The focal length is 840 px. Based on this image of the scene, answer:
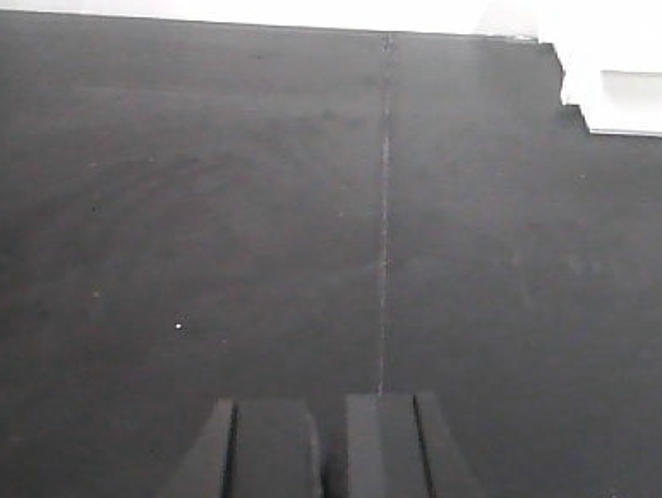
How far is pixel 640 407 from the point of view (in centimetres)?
35.0

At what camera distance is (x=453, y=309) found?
40.3 centimetres

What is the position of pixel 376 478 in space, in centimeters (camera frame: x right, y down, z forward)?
(0.5, 2.5, 9.4)

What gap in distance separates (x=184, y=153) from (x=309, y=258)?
0.14 m

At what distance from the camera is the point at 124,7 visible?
2.534 feet

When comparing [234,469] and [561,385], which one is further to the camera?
[561,385]

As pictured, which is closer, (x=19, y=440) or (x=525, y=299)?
(x=19, y=440)

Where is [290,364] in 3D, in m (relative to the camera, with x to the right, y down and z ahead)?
(-0.017, 0.050, 0.365)

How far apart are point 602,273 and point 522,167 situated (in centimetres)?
12.0

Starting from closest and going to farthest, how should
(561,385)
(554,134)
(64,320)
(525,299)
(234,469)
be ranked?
(234,469), (561,385), (64,320), (525,299), (554,134)

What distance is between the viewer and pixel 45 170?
0.51m

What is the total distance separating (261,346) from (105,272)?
9.8cm

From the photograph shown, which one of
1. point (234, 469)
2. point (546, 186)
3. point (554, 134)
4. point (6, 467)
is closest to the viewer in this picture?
point (234, 469)

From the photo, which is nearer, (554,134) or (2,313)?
(2,313)

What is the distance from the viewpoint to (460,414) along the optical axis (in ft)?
1.12

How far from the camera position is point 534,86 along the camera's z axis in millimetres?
649

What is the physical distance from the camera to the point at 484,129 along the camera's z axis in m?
0.58

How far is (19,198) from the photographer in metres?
0.48

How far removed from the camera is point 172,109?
1.942 ft

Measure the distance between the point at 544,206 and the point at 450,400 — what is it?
182mm

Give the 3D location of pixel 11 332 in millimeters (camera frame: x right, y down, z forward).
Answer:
(-142, 37, 376)

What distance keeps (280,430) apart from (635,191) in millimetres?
449

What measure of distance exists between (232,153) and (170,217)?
0.283 ft
